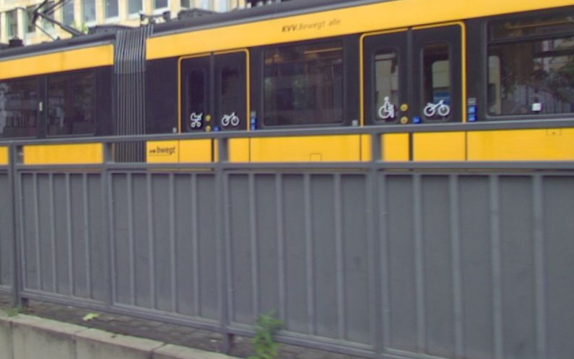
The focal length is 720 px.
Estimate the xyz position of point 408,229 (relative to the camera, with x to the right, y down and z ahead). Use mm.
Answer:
(422, 172, 2764)

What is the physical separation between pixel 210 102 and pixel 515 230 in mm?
12982

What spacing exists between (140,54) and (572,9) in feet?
24.1

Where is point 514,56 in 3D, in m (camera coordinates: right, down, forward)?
(3.51, -1.92, 12.36)

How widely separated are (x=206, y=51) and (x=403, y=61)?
11.4 ft

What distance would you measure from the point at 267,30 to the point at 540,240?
9.94m

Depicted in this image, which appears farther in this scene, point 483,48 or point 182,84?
point 182,84

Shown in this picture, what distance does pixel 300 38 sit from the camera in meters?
11.8

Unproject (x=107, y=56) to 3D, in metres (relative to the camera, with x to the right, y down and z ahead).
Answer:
(-3.54, -2.38, 13.90)

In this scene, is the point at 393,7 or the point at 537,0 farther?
the point at 393,7

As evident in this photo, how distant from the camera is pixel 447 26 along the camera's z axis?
34.9ft

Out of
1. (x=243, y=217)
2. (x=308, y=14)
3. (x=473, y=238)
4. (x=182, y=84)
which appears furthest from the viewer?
(x=182, y=84)

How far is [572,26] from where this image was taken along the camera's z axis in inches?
475

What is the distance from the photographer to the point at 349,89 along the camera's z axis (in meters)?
11.4

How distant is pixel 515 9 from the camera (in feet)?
33.5

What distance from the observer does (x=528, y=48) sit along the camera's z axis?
12627 millimetres

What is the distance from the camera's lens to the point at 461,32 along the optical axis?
1045 cm

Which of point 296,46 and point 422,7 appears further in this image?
point 296,46

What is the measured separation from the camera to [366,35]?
11294mm

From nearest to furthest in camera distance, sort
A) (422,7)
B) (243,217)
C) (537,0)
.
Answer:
(243,217), (537,0), (422,7)

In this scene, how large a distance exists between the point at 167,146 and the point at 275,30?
2.94 metres

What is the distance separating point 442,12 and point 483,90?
4.01ft

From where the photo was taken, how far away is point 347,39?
11405 mm
